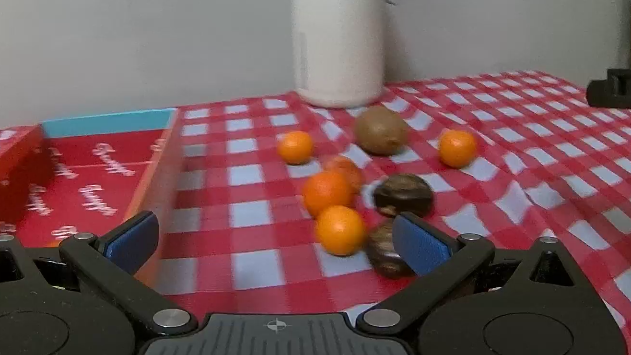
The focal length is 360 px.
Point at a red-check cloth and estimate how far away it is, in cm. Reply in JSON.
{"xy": [560, 168], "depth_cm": 27.3}
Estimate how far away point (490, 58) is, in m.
0.612
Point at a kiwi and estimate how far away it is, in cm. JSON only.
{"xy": [379, 128], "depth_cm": 32.8}
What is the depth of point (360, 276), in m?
0.200
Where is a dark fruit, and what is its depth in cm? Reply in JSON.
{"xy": [403, 191], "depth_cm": 23.8}
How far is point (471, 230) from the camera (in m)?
0.221
